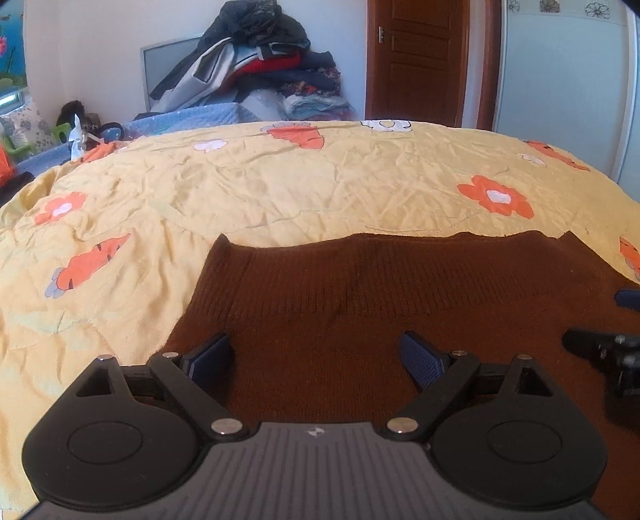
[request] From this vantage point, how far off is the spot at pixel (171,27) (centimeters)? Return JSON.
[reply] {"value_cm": 153.7}
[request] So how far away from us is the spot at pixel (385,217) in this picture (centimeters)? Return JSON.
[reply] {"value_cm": 25.7}
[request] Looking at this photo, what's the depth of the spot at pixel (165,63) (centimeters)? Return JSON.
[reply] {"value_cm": 170.9}
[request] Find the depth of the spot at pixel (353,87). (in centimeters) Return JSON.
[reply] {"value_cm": 201.9}
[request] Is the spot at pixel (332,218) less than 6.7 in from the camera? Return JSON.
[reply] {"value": false}
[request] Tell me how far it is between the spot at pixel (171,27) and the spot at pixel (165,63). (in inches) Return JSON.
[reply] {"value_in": 12.2}
